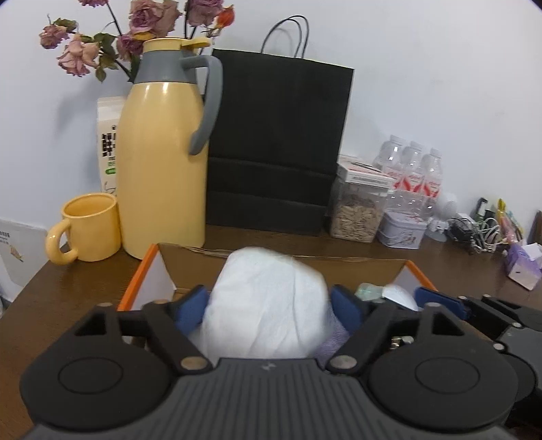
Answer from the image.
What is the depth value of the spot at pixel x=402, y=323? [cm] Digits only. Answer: 8.1
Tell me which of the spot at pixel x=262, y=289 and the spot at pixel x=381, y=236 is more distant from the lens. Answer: spot at pixel x=381, y=236
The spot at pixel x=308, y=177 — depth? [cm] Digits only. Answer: 45.0
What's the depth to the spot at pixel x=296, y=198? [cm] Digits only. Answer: 46.6
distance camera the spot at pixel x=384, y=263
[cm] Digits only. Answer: 30.6
